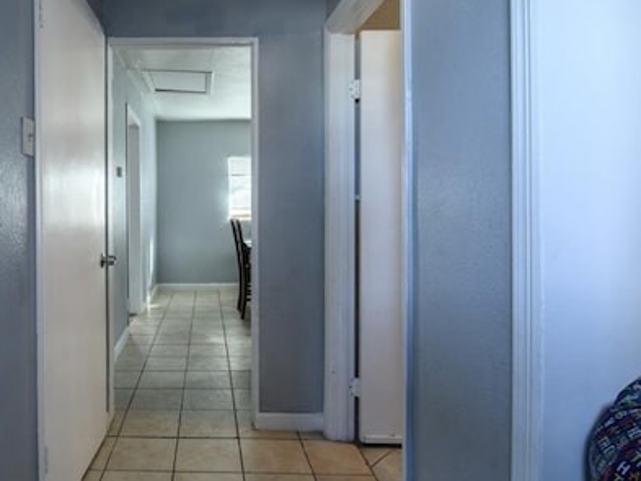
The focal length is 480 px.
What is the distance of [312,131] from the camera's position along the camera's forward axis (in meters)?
2.56

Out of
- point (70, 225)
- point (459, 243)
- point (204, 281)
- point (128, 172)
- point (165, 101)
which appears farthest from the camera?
point (204, 281)

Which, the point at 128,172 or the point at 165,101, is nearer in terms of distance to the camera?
the point at 128,172

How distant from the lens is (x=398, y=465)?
2.32 metres

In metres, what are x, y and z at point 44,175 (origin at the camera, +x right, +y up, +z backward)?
(-0.94, 0.22, -1.50)

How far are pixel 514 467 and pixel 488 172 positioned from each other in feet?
2.10

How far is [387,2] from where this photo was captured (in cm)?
248

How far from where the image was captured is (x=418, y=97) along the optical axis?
151 centimetres

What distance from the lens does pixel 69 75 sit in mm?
1768

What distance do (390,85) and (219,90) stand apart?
310cm

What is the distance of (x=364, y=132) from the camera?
7.93 ft

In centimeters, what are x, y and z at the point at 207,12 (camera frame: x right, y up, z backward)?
(-60, 122, -246)

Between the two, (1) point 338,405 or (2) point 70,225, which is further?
(1) point 338,405

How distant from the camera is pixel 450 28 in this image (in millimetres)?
1312

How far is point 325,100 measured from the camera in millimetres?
2496

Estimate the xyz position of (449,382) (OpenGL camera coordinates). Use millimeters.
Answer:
(332, -378, -1347)

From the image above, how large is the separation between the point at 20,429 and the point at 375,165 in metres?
1.86

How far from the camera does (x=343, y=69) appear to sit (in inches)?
96.4

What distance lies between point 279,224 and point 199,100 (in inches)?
137

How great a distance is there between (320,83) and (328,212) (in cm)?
69

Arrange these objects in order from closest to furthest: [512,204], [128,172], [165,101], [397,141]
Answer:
[512,204], [397,141], [128,172], [165,101]

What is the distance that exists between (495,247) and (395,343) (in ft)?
4.58

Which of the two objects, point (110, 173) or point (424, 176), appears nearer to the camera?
point (424, 176)
